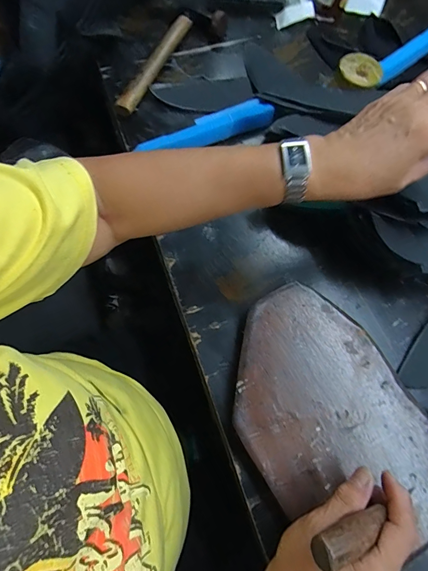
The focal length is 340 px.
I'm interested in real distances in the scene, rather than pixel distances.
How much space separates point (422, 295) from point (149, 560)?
0.40 metres

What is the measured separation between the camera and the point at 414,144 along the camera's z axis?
0.27 m

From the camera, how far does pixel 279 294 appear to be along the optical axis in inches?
15.51

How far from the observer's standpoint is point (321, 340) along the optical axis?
0.38m

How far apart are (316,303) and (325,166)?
0.16 m

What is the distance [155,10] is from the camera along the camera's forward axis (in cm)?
57.3

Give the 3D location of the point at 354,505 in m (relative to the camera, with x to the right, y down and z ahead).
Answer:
(0.110, 0.171, 0.268)

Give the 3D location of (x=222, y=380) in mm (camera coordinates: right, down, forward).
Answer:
(10, 104, 378)

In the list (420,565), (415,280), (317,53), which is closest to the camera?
(420,565)

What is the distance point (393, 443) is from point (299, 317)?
15.3 centimetres

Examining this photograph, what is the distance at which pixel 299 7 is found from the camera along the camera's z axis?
1.842ft

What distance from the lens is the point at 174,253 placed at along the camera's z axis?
42.7cm

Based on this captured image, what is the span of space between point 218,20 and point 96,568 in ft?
2.24

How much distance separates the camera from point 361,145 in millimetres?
277

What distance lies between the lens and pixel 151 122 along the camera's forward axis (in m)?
0.52

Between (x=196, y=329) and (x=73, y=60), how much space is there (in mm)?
462

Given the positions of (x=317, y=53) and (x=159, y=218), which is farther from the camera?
(x=317, y=53)

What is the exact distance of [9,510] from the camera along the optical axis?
0.18m

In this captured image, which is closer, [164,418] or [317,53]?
[164,418]

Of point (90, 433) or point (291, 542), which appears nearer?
point (90, 433)

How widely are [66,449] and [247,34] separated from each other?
2.113ft

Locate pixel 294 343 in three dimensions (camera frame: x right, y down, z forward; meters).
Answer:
(0.088, 0.063, 0.373)

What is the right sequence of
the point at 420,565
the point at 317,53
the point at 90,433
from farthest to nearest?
1. the point at 317,53
2. the point at 420,565
3. the point at 90,433
